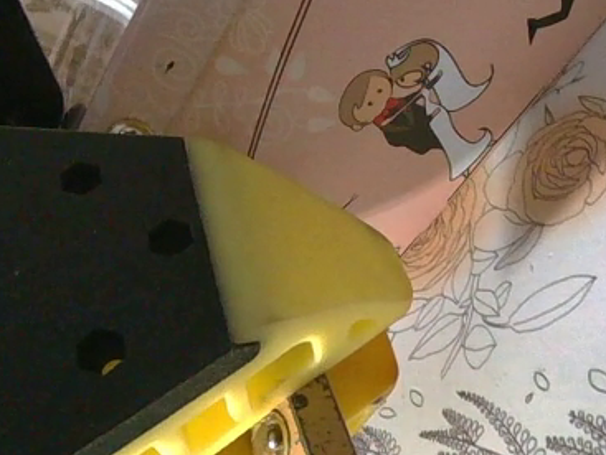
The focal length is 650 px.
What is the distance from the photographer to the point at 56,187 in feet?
0.306

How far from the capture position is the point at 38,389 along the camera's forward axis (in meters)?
0.076

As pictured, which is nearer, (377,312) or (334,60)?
(377,312)

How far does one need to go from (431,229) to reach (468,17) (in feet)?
0.173

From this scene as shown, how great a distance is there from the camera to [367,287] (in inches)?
3.78

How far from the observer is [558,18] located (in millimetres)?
140

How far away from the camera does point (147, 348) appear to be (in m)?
0.078

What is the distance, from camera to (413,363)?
0.151 metres

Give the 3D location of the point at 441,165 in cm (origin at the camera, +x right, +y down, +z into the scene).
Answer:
(3.4, -1.5, 15.8)

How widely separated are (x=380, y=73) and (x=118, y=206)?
71 millimetres

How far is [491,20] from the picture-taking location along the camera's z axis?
5.42 inches

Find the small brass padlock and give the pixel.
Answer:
[299, 449]

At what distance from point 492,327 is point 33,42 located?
0.128 metres

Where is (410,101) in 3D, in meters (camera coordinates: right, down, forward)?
(0.024, -0.028, 0.146)

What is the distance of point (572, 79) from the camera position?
14.3cm

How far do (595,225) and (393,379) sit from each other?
50 mm

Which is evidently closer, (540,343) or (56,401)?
(56,401)

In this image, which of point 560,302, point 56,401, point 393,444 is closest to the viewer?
point 56,401
